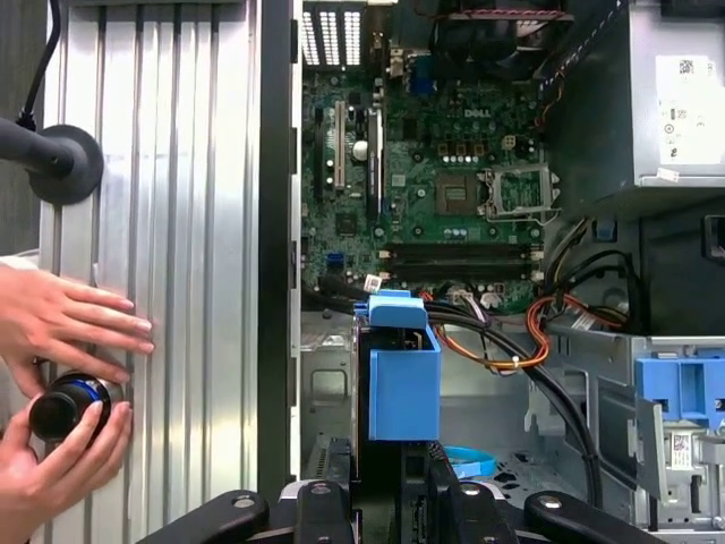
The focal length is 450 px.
**What's the spatial distance between the point at (133, 110) and the point at (721, 241) in centimeters?**
~54.0 cm

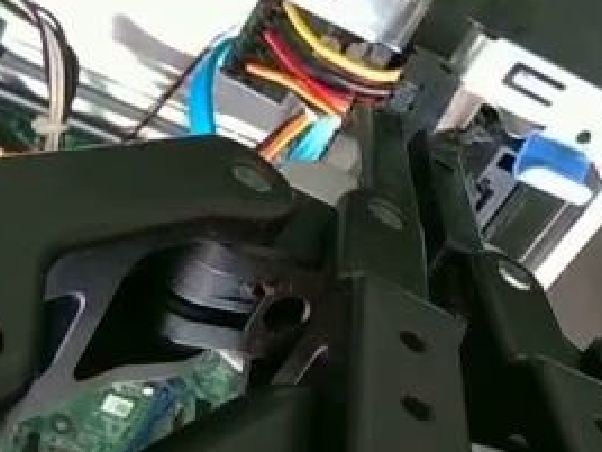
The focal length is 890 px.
**What's the spatial distance between the point at (358, 129) and the point at (371, 221) in centimeters?**
~3.9 cm

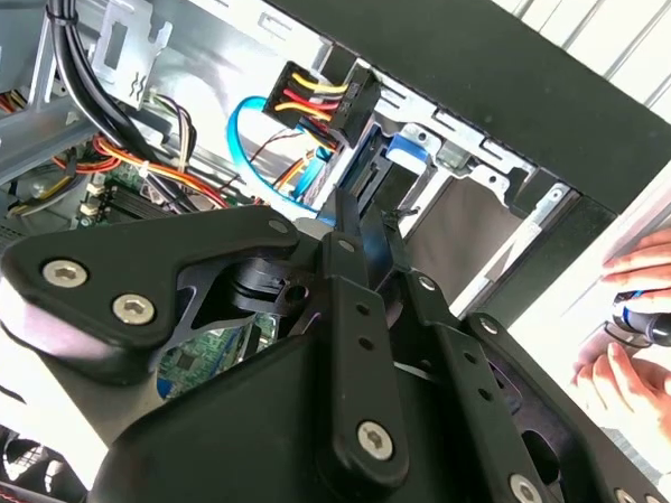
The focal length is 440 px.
**What's the spatial distance between the point at (406, 329) and the point at (67, 280) in centimeters?**
~7.7 cm

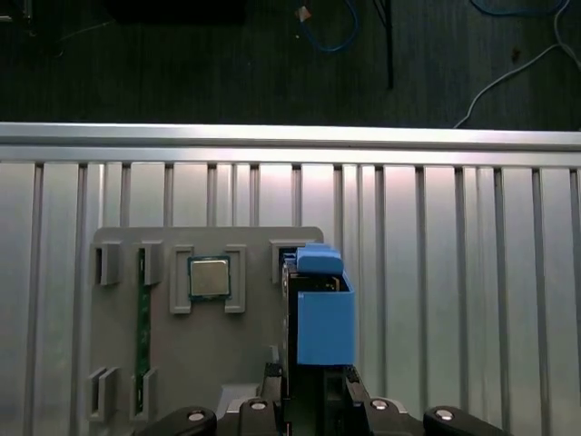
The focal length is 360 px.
**What's the spatial distance between the point at (78, 266) and the point at (136, 407) in centimeters?**
~13.3 cm

